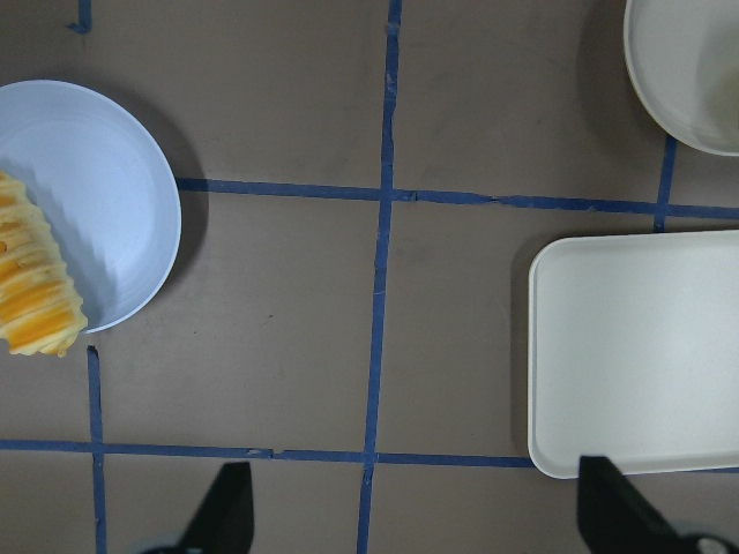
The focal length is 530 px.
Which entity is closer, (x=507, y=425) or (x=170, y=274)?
(x=170, y=274)

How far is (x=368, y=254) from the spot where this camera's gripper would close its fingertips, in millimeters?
310

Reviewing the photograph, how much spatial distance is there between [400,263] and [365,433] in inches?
6.30

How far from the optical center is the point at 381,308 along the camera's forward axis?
1.537 feet

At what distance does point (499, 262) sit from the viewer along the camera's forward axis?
464 millimetres

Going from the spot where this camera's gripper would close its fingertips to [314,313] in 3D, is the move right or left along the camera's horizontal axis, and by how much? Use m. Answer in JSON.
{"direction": "left", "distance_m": 0.065}

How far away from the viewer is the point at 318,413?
48.4 centimetres

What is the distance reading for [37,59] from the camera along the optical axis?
0.42 metres

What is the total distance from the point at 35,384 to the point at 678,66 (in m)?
0.61

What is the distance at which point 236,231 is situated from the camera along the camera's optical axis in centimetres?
45.3

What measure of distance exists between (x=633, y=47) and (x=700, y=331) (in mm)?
255

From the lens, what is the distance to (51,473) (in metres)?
0.49

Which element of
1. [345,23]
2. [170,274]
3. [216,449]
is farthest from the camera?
[216,449]

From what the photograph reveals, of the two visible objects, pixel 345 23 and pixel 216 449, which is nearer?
pixel 345 23

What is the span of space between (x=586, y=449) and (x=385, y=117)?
1.155 ft

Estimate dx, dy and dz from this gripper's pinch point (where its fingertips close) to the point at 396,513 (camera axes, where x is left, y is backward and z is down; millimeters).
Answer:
(-8, -344, 166)

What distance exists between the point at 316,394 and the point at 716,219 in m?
0.38

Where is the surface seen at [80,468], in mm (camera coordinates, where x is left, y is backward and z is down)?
(270, -486, 178)

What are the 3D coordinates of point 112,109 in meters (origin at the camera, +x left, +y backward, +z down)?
(0.204, -0.411, -0.127)

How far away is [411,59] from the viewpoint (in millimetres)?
433

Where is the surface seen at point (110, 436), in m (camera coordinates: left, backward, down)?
(0.240, -0.481, 0.148)

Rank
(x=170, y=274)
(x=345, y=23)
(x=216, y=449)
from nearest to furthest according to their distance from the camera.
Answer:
(x=345, y=23) < (x=170, y=274) < (x=216, y=449)

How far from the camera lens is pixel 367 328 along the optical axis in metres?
0.47

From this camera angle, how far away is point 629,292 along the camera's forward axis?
47.1 centimetres

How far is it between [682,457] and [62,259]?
58.6 centimetres

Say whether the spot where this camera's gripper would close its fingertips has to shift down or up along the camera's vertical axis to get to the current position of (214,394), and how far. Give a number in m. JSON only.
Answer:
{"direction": "down", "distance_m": 0.048}

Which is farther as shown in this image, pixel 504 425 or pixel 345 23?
pixel 504 425
